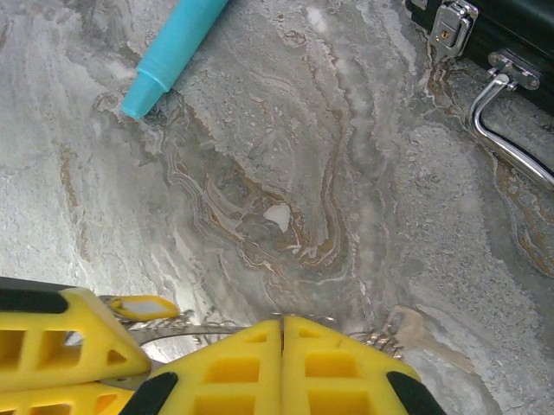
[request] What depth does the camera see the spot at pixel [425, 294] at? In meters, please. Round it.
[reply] 0.21 m.
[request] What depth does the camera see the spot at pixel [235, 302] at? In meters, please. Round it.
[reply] 0.24 m.
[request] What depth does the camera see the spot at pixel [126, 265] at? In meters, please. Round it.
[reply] 0.27 m.
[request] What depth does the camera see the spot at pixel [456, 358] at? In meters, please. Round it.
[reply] 0.20 m.
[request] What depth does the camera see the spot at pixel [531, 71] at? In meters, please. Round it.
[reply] 0.20 m.
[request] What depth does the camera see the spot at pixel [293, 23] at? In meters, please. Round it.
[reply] 0.30 m.
